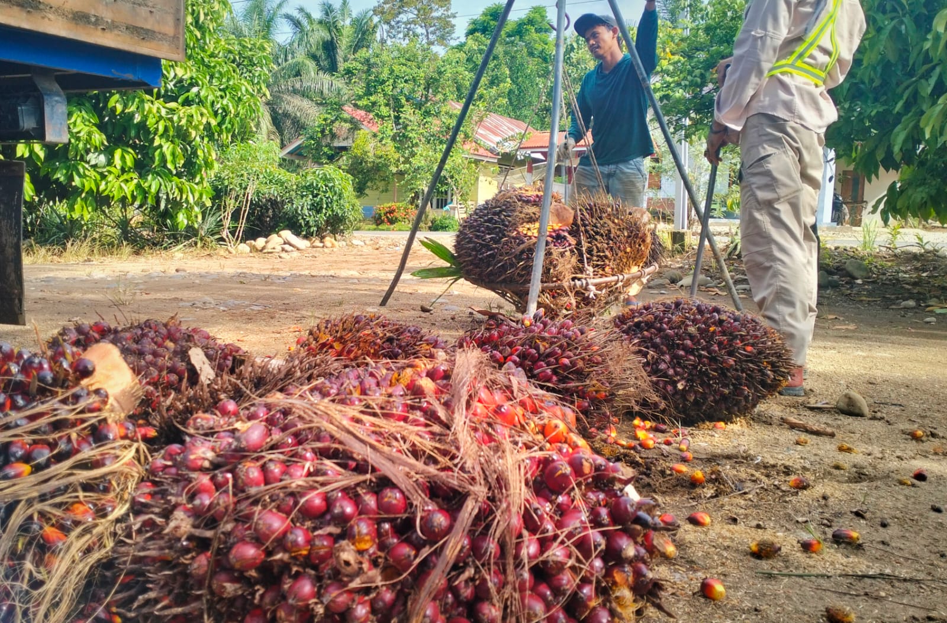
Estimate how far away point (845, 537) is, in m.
2.053
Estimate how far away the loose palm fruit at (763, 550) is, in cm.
197.9
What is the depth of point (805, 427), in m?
3.100
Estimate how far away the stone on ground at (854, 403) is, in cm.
334.8
